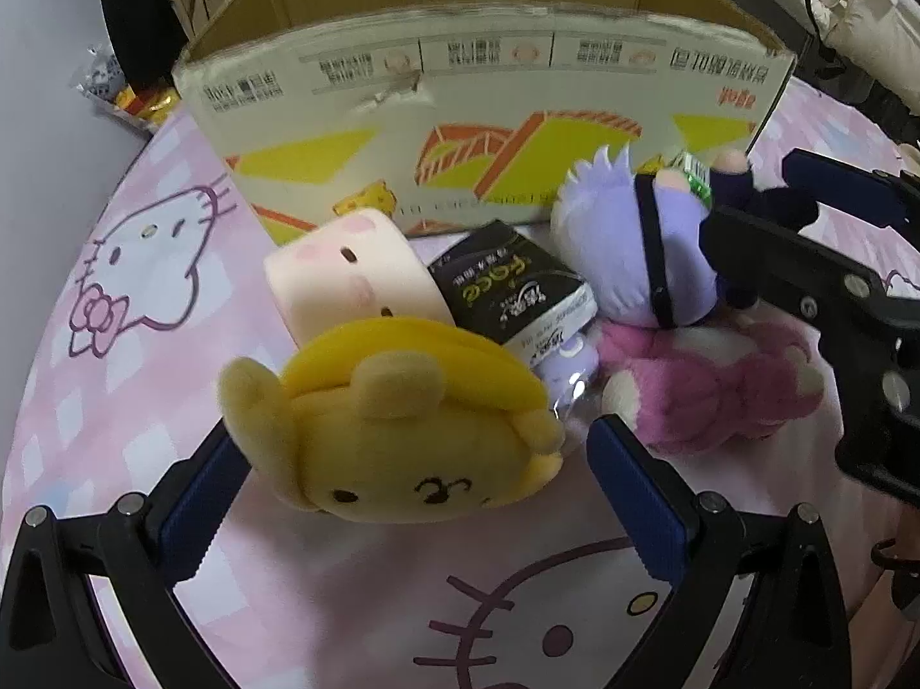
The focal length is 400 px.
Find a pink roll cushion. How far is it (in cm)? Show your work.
Location: (349, 284)
Edge pixels: (287, 325), (420, 258)
Size in pixels = √((420 - 287)² + (325 - 258)²) = 149 px
True size ≈ 5.0 cm
Distance from the camera = focal length × true size / size in pixels = 400 × 5.0 / 149 = 13.4 cm
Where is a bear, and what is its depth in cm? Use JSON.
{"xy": [711, 386], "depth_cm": 10.4}
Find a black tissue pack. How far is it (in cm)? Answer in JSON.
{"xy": [510, 289], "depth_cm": 13.8}
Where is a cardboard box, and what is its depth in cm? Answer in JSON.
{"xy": [479, 97], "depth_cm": 11.7}
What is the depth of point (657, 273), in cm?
11.2
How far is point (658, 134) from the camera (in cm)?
13.1
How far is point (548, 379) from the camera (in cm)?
14.1
